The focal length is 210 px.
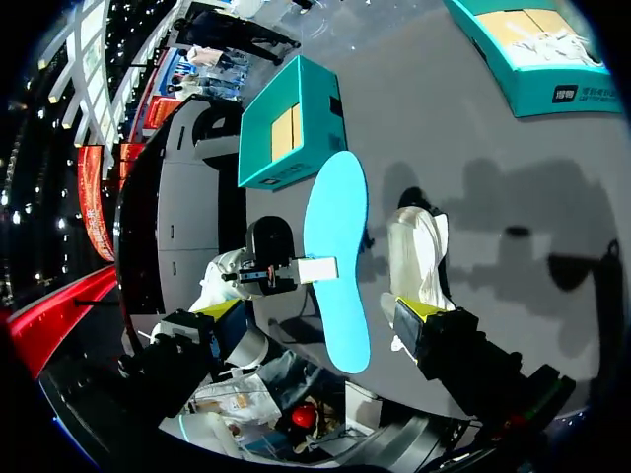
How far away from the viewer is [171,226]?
1.977m

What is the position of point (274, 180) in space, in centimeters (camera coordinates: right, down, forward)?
(-13.4, -14.5, 62.7)

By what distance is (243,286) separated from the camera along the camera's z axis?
32.6 centimetres

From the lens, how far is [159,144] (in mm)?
1870

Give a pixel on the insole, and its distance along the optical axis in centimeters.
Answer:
[340,305], 21.0 centimeters

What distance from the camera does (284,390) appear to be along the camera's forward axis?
110.8 centimetres

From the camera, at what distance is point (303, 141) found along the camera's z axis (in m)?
0.397

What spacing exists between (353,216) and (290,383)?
4.896 ft

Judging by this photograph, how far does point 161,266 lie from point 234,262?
7.472ft

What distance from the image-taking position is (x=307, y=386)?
116.5cm

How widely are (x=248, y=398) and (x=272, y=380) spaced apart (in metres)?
0.221

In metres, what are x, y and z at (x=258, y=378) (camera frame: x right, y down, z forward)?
(-0.387, 0.993, 1.070)

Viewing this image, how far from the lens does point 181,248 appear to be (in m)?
2.052

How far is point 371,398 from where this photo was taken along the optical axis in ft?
2.199

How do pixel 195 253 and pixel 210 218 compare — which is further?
pixel 210 218

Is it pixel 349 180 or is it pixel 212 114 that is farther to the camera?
pixel 212 114

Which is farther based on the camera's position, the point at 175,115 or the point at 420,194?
the point at 175,115

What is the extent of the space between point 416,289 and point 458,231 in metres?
0.135
